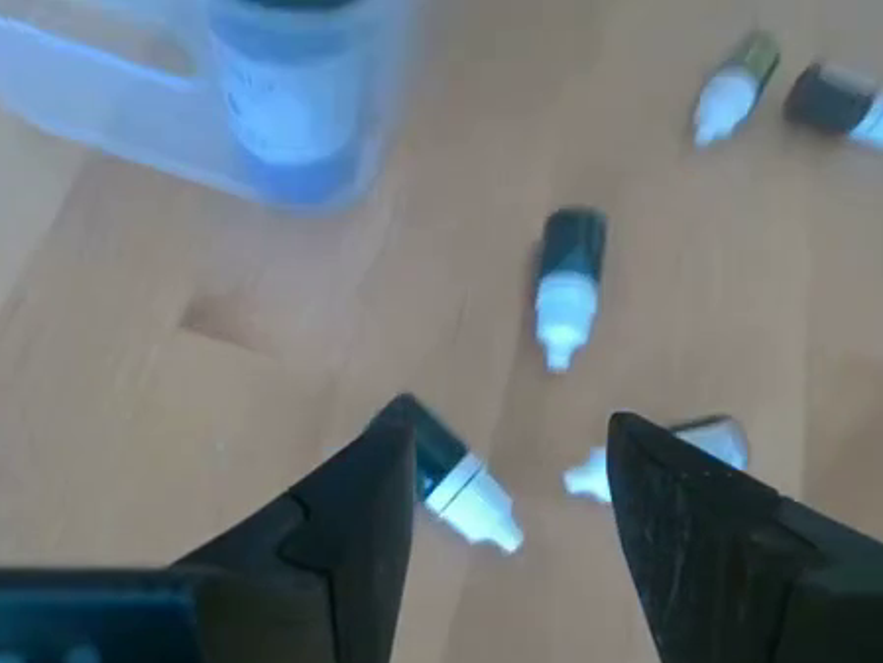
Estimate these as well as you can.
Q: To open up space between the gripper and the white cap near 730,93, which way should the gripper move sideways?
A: left
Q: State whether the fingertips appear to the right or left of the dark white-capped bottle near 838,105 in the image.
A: left
